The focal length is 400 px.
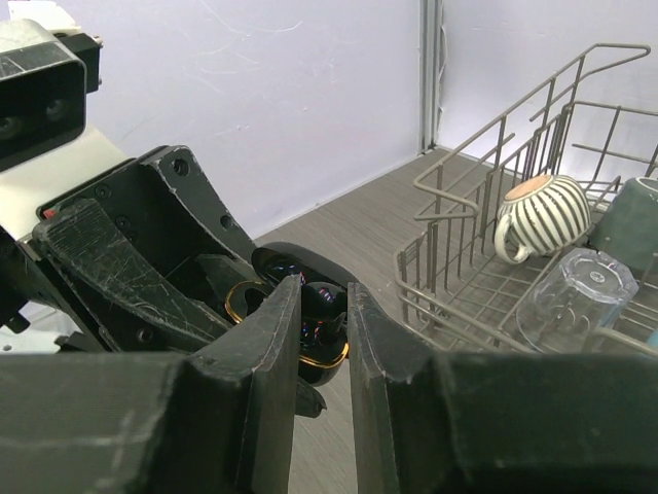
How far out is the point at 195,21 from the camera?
56.0 cm

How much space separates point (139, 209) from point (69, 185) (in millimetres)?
27

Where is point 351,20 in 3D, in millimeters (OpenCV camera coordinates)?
(36, -392, 692)

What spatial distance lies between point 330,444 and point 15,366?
423 millimetres

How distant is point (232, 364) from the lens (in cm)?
7.4

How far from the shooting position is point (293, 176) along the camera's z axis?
774 mm

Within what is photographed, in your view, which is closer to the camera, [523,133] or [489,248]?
[489,248]

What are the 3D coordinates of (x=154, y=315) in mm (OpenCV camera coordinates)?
(-65, 26, 149)

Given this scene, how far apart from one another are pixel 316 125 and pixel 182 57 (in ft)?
0.857

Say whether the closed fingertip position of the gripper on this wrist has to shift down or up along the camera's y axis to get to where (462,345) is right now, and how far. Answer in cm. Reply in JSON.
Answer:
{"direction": "down", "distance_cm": 10.0}

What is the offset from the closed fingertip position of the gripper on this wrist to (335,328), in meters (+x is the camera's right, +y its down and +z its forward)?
(0.005, 0.013, 0.004)

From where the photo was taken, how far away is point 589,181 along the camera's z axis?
24.85 inches

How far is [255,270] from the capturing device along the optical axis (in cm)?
17.0

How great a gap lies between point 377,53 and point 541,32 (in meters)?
0.275

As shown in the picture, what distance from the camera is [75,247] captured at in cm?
13.9

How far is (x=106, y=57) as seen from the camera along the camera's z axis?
520 mm

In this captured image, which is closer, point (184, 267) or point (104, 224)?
point (104, 224)

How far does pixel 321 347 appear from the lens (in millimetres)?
155

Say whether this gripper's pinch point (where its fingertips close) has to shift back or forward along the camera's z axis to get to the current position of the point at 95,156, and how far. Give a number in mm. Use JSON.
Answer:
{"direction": "forward", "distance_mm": 23}

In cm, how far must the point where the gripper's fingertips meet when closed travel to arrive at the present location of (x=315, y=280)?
1.2

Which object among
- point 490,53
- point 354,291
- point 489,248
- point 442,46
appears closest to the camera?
point 354,291

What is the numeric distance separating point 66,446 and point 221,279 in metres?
0.164

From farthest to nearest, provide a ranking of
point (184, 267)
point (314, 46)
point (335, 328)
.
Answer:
point (314, 46) → point (184, 267) → point (335, 328)

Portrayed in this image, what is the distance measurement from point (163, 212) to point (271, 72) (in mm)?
546

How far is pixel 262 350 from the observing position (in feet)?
0.273

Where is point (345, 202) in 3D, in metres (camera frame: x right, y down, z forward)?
(0.029, -0.082, 0.751)

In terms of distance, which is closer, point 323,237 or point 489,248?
point 489,248
